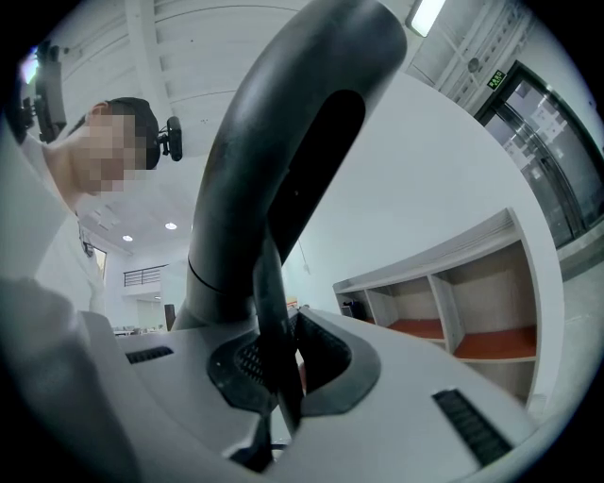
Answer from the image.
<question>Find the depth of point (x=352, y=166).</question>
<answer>~27.5 in.</answer>
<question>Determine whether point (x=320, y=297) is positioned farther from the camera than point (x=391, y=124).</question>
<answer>Yes.</answer>
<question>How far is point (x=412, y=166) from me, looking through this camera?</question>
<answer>~16.0 in.</answer>
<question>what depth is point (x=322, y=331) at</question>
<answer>~3.0 in.</answer>
